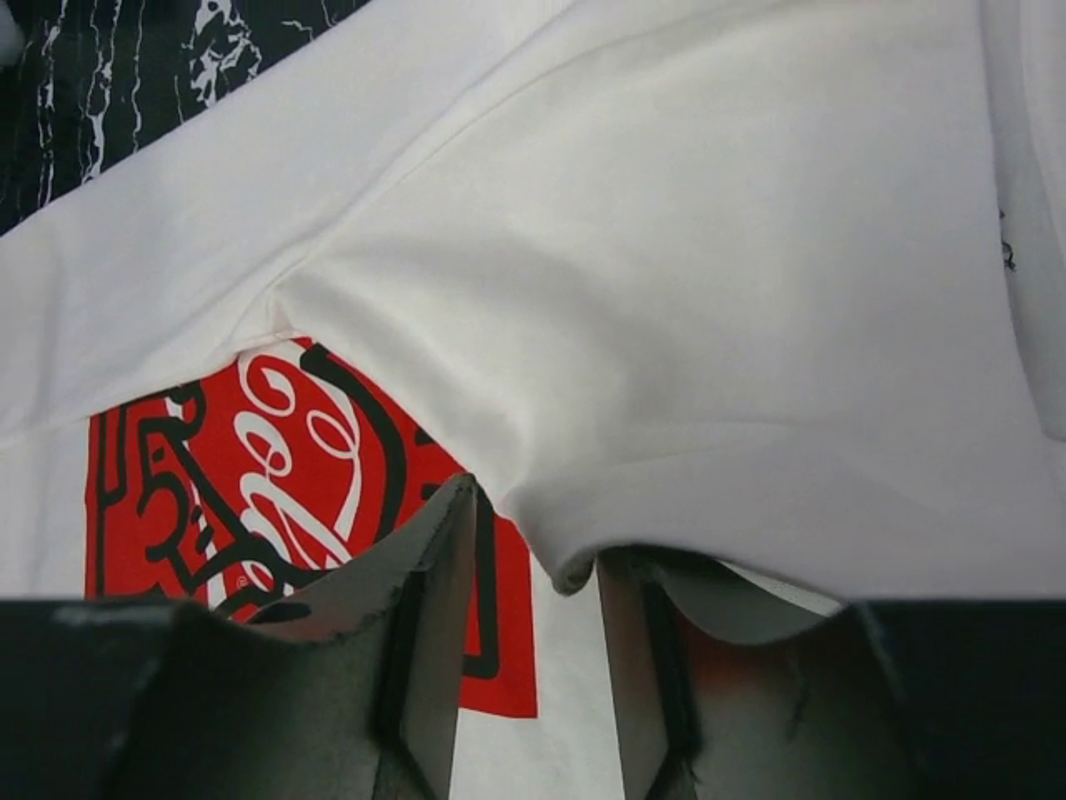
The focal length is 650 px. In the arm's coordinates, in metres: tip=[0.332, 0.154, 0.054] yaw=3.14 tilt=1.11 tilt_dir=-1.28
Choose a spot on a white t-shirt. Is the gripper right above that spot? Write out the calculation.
White t-shirt: at (663, 254)
Spot straight below the gripper: (605, 495)
Error right in the picture ≈ 0.020 m
Error up in the picture ≈ 0.067 m
Picture right, in the arm's axes = (cos(yaw), sin(yaw)) = (cos(3.14), sin(3.14)) = (-1.000, 0.002)
Picture up, in the arm's axes = (-sin(yaw), cos(yaw)) = (-0.002, -1.000)
Move = error right * picture right + error up * picture up = 0.020 * (-1.000, 0.002) + 0.067 * (-0.002, -1.000) = (-0.020, -0.067) m
Goal = tip + move = (0.332, 0.154) + (-0.020, -0.067) = (0.312, 0.087) m
Length of the move = sqrt((-0.020)^2 + (-0.067)^2) = 0.070 m
Lined up (within 0.02 m)? 0.070 >= 0.02, so no
